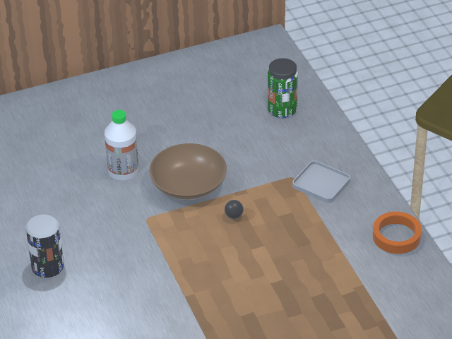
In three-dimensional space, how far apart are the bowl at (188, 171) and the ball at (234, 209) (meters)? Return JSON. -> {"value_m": 0.18}
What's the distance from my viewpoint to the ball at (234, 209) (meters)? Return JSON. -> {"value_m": 3.22}
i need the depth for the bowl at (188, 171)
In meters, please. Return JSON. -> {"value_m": 3.35}
